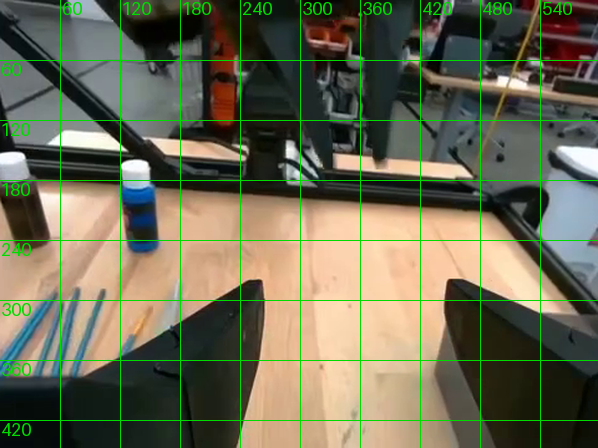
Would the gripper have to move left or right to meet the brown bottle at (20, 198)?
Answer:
left
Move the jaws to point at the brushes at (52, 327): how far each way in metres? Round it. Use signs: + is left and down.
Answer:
[0.24, 0.14]
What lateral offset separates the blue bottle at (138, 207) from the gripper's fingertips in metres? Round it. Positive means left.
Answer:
0.19
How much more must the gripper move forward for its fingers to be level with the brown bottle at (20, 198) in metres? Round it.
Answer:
0.28
